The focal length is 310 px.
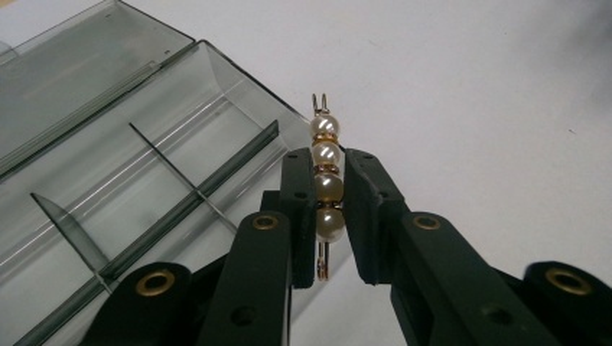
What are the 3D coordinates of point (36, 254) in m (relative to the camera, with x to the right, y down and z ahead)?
(-0.146, 0.044, 0.168)

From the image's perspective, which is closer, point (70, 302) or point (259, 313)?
point (259, 313)

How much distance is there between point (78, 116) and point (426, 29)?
248 millimetres

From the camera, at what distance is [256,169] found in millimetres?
192

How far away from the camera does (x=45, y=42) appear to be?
0.23 metres

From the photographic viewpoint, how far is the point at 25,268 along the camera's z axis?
16.5 cm

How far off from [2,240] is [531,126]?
33.3 cm

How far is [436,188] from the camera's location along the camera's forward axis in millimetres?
195

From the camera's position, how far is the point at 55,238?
172 millimetres

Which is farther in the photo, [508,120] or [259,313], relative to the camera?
[508,120]

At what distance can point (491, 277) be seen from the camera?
0.06 metres

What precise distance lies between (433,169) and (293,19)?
158 mm

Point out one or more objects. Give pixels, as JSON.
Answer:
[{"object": "clear smoky plastic box", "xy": [123, 188]}]

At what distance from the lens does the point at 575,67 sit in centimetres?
24.4

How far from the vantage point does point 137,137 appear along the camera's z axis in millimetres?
194

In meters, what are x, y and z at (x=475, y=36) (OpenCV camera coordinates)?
(0.137, -0.111, 0.252)

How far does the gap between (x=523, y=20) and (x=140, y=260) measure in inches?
13.33

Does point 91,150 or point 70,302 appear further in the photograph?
point 91,150
